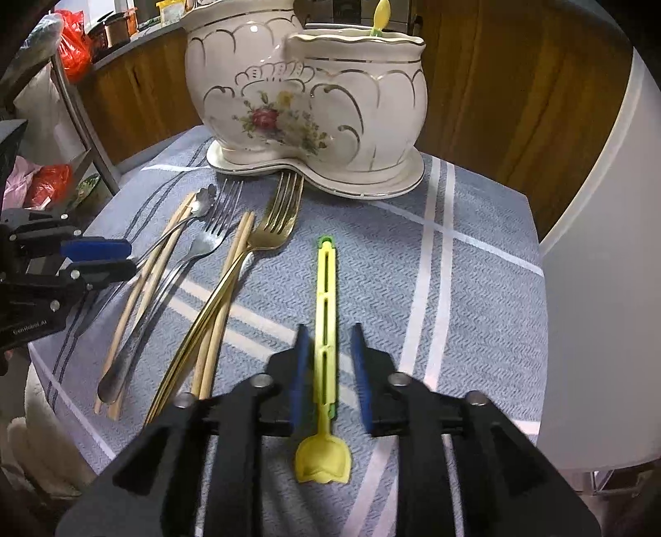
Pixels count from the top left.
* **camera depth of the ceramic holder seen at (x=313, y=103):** 11cm.
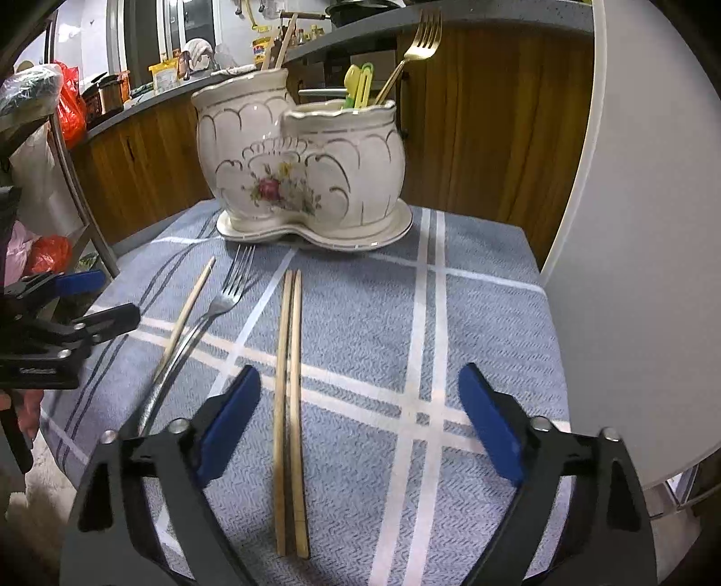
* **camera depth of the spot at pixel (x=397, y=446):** 12cm.
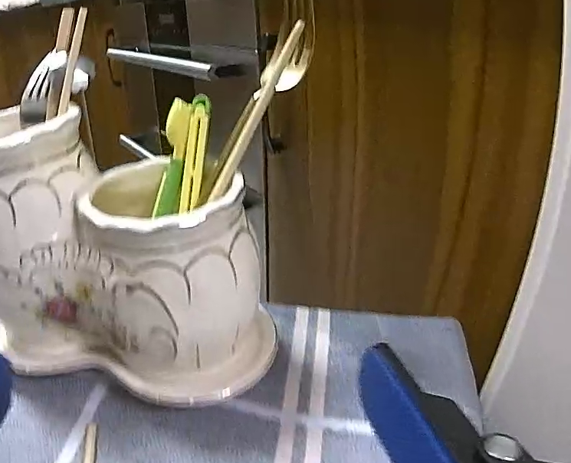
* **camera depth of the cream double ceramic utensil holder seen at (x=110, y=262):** 20cm.
